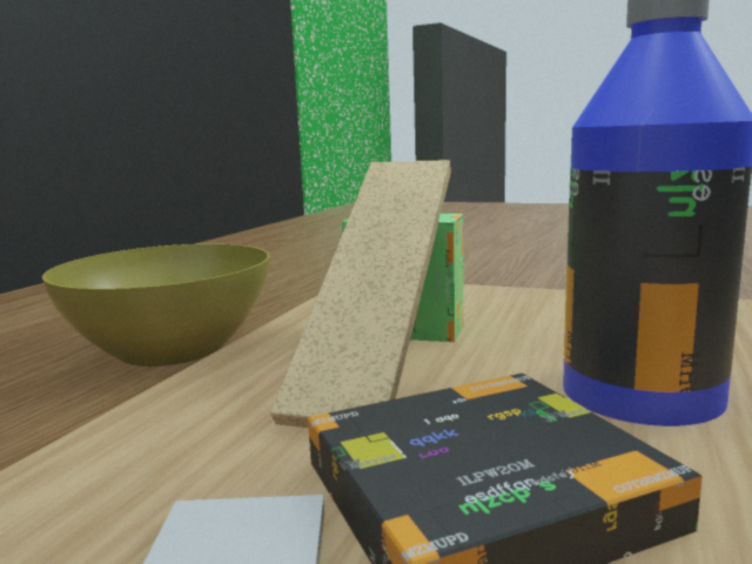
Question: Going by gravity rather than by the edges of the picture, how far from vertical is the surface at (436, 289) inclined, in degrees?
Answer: 0

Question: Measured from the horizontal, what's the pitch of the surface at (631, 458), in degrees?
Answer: 0

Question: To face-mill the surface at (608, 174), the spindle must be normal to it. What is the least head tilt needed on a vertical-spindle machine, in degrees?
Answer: 89

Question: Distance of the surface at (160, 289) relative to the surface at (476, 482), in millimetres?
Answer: 189

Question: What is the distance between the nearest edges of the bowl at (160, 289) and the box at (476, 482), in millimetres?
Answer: 113

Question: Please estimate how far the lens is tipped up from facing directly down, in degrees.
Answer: 77

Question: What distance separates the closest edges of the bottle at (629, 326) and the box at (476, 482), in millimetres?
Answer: 28

